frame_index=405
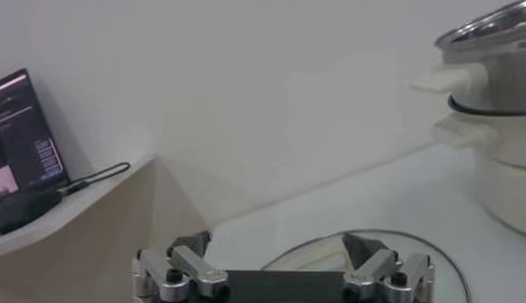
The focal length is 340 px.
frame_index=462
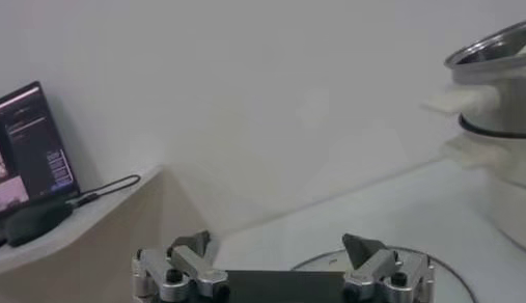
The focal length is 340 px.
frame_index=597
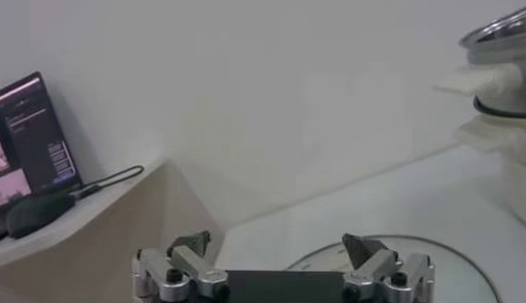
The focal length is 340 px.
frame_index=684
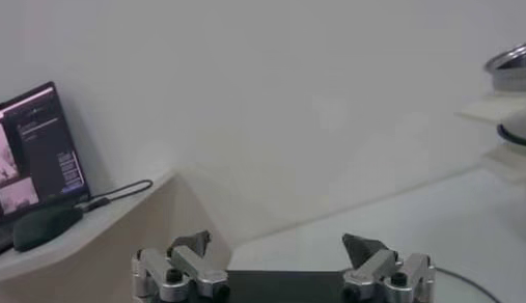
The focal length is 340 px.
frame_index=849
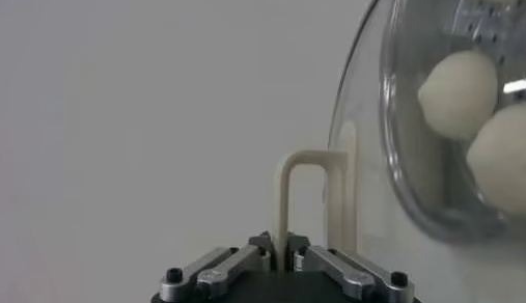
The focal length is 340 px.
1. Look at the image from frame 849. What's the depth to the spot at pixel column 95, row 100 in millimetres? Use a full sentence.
The spot at pixel column 95, row 100 has a depth from the camera of 544 mm.
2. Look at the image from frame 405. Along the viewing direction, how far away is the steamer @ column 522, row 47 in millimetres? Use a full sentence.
The depth at the steamer @ column 522, row 47 is 268 mm.
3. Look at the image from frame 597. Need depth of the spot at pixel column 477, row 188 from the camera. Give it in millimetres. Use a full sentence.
Judging by eye, the spot at pixel column 477, row 188 is 496 mm from the camera.
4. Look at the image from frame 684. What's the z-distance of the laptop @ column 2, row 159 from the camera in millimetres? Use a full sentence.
Relative to the camera, the laptop @ column 2, row 159 sits at a depth of 753 mm.
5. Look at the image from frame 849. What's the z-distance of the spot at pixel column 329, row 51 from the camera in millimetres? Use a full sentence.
In camera coordinates, the spot at pixel column 329, row 51 has a depth of 541 mm.
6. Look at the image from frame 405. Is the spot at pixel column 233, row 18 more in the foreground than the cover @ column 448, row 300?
nope
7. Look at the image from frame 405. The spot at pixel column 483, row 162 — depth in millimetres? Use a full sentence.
Along the camera's viewing axis, the spot at pixel column 483, row 162 is 381 mm out.
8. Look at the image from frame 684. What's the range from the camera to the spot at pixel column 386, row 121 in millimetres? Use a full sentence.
The z-distance from the camera to the spot at pixel column 386, row 121 is 639 mm.
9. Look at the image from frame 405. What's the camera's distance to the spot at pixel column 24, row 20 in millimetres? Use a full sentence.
From the lens, the spot at pixel column 24, row 20 is about 702 mm away.
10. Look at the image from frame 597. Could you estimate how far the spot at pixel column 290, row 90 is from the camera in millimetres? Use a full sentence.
The distance from the camera to the spot at pixel column 290, row 90 is 668 mm.
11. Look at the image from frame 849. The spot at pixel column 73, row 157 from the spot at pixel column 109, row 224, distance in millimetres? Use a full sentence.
A string stretched from the spot at pixel column 73, row 157 to the spot at pixel column 109, row 224 would measure 123 mm.
